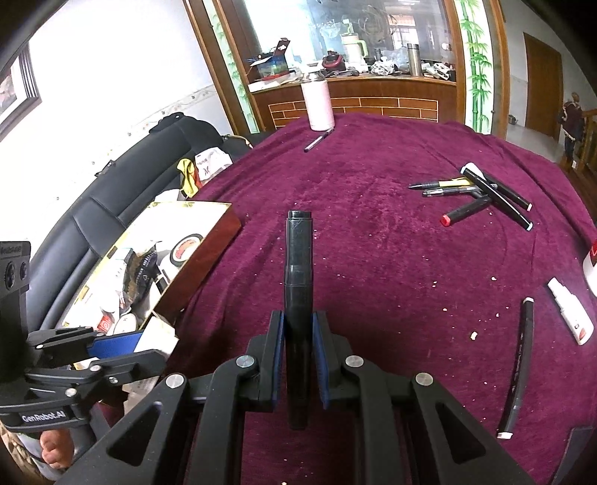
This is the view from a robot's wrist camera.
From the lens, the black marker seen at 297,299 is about 11.3 cm away.
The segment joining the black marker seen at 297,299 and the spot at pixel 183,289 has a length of 19.1 cm.
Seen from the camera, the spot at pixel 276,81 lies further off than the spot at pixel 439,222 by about 77.7 cm.
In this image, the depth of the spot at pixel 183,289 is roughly 24.8 cm.
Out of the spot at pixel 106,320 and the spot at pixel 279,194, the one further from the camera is the spot at pixel 279,194.
